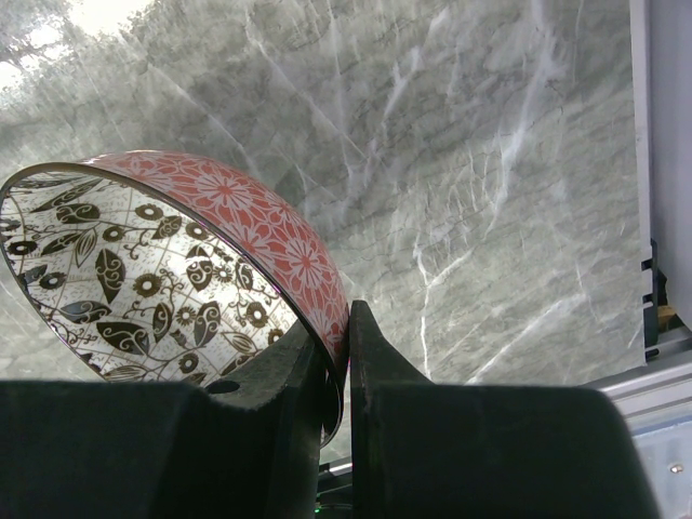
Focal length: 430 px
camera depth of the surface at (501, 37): 15.5 centimetres
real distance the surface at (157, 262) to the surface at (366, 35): 11.5 centimetres
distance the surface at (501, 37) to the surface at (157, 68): 12.7 centimetres
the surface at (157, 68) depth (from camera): 15.4 centimetres
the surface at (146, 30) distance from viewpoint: 14.7 centimetres
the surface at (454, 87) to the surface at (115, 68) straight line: 12.7 centimetres
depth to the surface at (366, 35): 15.2 centimetres
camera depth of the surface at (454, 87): 16.5 centimetres
